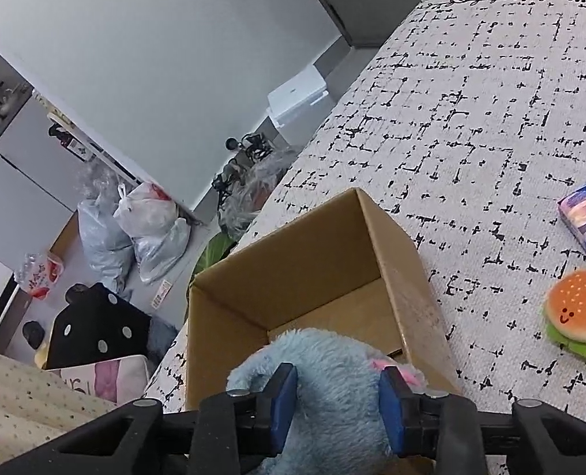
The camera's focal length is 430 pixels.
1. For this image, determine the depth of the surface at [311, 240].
about 30.2 centimeters
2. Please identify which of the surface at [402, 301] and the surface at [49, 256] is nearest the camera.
the surface at [402, 301]
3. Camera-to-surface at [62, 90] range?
about 109.6 centimeters
